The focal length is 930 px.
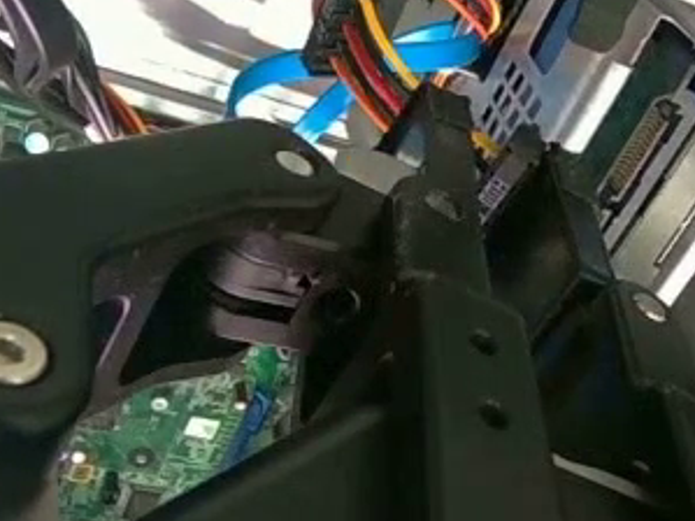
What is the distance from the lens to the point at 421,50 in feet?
0.731

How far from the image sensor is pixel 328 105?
0.262m

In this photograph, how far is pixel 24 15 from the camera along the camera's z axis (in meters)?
0.180

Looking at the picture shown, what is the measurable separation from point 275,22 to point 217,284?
0.229 meters

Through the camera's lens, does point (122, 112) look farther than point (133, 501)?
No

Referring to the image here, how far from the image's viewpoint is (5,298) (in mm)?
75

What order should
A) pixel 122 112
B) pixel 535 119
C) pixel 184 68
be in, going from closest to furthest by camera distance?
pixel 535 119 → pixel 122 112 → pixel 184 68

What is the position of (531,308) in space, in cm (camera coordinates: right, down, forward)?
(2.6, 0.7, 13.0)

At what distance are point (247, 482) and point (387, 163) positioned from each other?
0.067m

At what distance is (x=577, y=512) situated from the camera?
0.281 feet

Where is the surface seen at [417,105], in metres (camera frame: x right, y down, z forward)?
(0.012, -0.026, 0.153)

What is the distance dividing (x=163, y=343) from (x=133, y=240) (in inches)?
0.75

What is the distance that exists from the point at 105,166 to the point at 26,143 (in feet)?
0.757

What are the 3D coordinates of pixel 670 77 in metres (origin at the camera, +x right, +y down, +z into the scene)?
(0.065, -0.037, 0.180)

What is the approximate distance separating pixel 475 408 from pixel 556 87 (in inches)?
5.32

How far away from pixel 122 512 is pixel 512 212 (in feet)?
1.101

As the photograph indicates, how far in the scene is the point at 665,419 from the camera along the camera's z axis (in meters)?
0.094

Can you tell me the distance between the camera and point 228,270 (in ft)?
0.354

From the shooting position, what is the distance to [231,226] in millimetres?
101

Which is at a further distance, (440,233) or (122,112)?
(122,112)

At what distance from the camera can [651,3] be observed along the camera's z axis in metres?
0.178

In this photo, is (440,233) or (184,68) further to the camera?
(184,68)

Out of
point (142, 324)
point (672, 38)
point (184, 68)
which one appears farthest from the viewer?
point (184, 68)
